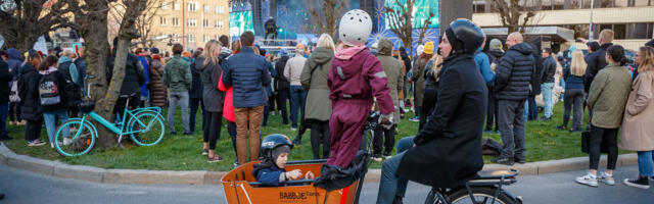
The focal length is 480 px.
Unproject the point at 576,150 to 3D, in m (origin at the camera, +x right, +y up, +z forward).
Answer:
(4.24, -0.82, 8.12)

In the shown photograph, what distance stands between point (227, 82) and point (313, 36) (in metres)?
38.4

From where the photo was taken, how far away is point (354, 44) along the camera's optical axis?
4.65 meters

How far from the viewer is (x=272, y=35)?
145 ft

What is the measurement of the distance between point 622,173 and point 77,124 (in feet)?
28.0

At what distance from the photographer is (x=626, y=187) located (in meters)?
6.16

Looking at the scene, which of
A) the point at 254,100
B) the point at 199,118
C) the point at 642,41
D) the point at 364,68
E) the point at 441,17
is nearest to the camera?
the point at 364,68

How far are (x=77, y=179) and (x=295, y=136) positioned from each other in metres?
4.14

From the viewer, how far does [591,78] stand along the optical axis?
8.81 m

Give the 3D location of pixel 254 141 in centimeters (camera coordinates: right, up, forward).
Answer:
(-100, -55, 663)

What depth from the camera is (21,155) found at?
26.0ft

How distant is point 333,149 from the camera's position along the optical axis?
464 centimetres

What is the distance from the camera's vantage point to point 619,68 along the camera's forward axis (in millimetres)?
5977

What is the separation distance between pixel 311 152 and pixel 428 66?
244cm

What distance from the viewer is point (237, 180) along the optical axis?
4.10 m

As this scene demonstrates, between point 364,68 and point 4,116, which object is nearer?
point 364,68

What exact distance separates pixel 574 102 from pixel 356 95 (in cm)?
748

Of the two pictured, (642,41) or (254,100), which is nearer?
(254,100)

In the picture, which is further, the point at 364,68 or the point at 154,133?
the point at 154,133

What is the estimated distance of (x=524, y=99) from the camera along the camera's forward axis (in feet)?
23.1

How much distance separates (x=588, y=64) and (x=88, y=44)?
895 cm

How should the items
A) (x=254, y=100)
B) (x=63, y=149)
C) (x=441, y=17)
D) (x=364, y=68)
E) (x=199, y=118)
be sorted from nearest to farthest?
(x=364, y=68), (x=254, y=100), (x=63, y=149), (x=441, y=17), (x=199, y=118)

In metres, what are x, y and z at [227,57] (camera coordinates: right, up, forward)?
(-1.46, 0.65, 7.01)
